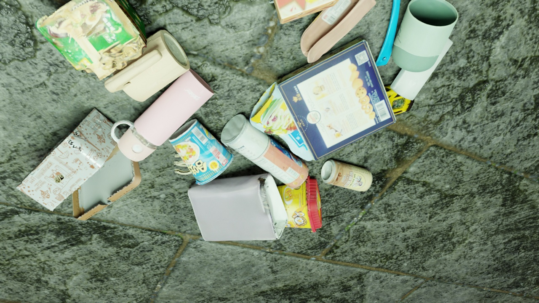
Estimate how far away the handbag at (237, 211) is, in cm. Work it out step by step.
Edge pixels: (192, 207), (284, 207)
Real span across the view ≈ 21.3 cm
Span in pixels = 284 - 192 = 92 px
Focal length ≈ 390 px
Distance = focal length × real span / span in pixels = 390 × 21.3 / 92 = 90.3 cm
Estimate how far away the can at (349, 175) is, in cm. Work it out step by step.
Edge pixels: (321, 169), (372, 182)
Real span across the view ≈ 12.7 cm
Span in pixels = √((372 - 321)² + (182 - 169)²) = 53 px
Distance = focal length × real span / span in pixels = 390 × 12.7 / 53 = 93.5 cm
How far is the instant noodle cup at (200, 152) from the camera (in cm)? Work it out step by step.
Edge pixels: (174, 133), (218, 175)
Real span across the view ≈ 12.7 cm
Span in pixels = √((218 - 174)² + (175 - 133)²) = 61 px
Distance = focal length × real span / span in pixels = 390 × 12.7 / 61 = 81.2 cm
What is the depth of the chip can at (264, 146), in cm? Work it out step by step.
Edge pixels: (226, 123), (302, 183)
Real span across the view ≈ 21.3 cm
Span in pixels = √((302 - 226)² + (183 - 123)²) = 97 px
Distance = focal length × real span / span in pixels = 390 × 21.3 / 97 = 85.6 cm
